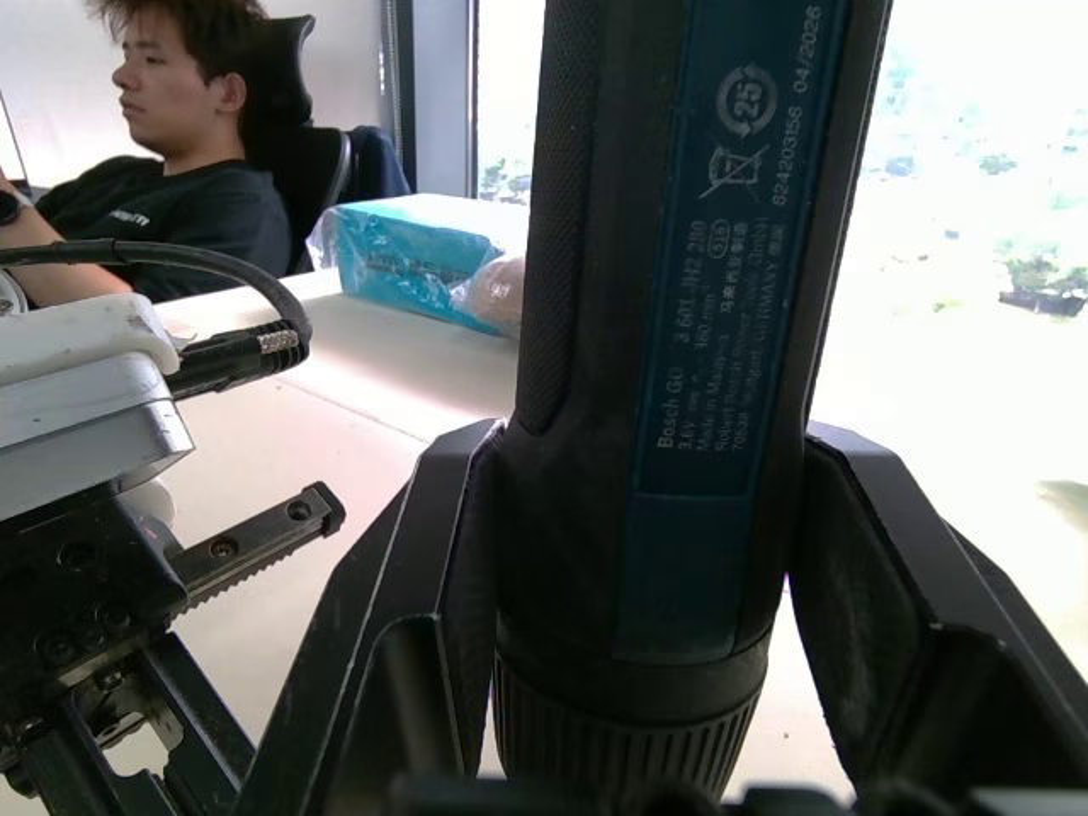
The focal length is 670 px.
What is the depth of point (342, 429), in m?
0.410
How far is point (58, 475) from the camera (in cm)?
9.6
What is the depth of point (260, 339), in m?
0.138
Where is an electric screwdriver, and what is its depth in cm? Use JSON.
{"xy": [674, 322], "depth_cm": 6.6}
